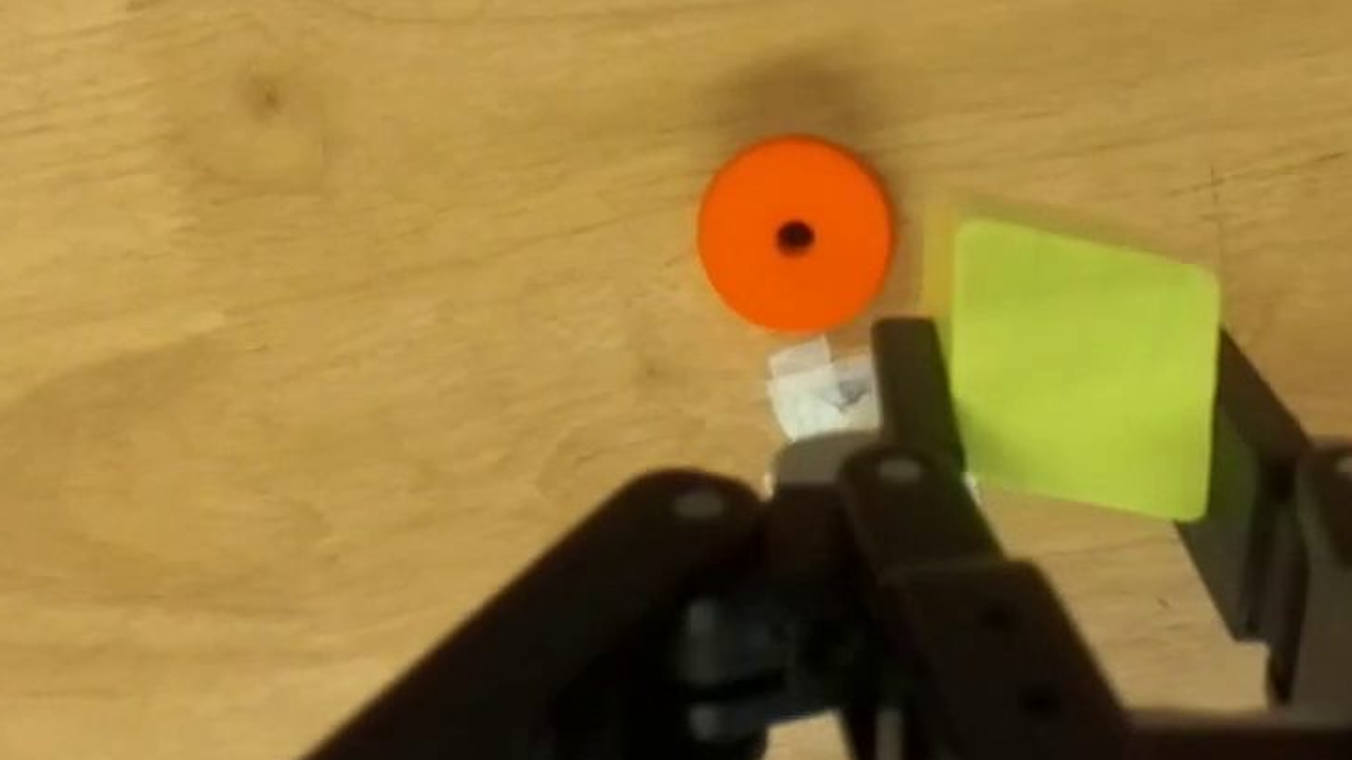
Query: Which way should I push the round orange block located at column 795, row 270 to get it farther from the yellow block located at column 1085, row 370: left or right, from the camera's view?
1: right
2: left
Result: 2
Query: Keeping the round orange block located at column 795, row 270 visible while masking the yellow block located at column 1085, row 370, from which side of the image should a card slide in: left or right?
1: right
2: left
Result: 1
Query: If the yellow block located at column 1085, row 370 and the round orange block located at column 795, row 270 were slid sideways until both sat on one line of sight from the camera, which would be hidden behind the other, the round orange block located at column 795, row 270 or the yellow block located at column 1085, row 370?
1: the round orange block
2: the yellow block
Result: 1
